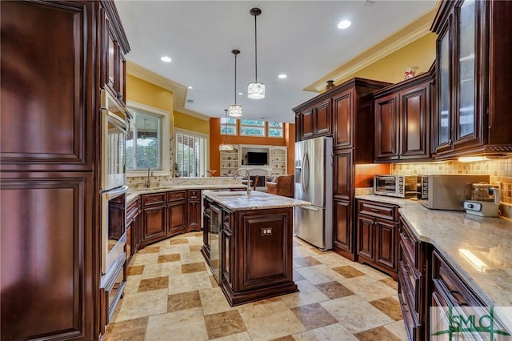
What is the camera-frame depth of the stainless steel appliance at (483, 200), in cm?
193.7
